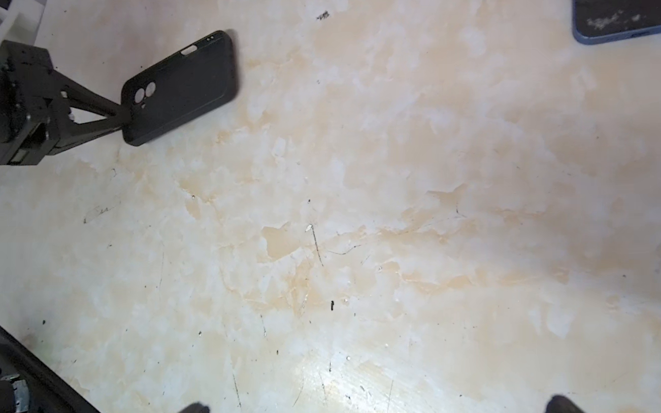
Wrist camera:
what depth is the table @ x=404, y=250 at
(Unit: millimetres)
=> 242 mm.
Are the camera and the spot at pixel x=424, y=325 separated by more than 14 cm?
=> Yes.
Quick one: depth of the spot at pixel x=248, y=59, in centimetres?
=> 35.7 cm.
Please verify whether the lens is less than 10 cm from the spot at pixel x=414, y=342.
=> No.
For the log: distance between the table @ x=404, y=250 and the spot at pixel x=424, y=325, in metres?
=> 0.051 m.
